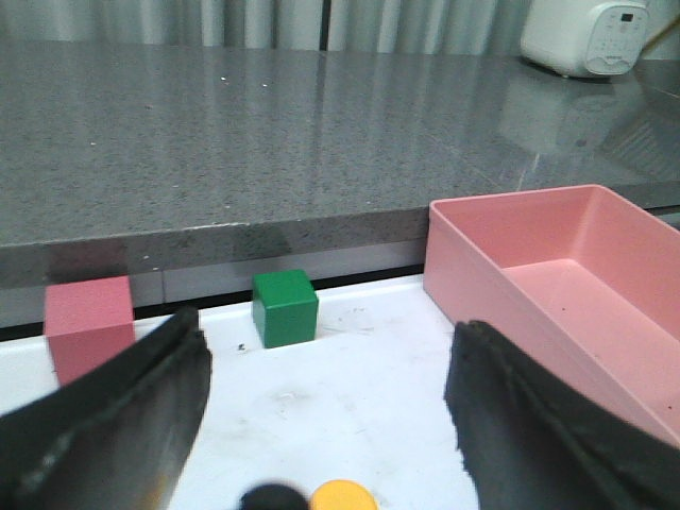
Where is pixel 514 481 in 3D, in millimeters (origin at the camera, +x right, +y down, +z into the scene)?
(29, 41, 86)

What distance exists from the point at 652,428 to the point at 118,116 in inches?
24.24

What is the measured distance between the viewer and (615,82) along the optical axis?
3.696ft

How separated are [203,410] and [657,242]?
57.6 cm

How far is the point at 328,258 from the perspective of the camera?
1.736 feet

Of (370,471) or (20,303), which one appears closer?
(370,471)

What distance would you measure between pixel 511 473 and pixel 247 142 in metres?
0.566

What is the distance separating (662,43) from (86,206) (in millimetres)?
1570

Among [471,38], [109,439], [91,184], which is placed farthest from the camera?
[471,38]

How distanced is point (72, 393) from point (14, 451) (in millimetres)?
13

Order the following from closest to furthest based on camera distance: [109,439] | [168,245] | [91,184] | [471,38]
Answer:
1. [109,439]
2. [168,245]
3. [91,184]
4. [471,38]

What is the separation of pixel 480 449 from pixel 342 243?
42.3cm

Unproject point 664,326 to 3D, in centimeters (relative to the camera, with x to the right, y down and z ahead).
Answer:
(34.2, 10.1, 55.5)

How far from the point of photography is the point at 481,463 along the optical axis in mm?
98

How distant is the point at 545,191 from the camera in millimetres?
573

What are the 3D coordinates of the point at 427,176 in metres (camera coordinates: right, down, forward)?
(0.099, -0.062, 0.595)

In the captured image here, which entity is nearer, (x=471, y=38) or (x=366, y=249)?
(x=366, y=249)

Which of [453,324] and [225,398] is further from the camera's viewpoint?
[453,324]

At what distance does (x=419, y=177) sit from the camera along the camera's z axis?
0.589 metres

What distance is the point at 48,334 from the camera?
0.373 meters

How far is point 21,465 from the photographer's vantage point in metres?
0.061

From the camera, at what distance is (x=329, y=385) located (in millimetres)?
441

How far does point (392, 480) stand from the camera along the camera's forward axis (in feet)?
1.228
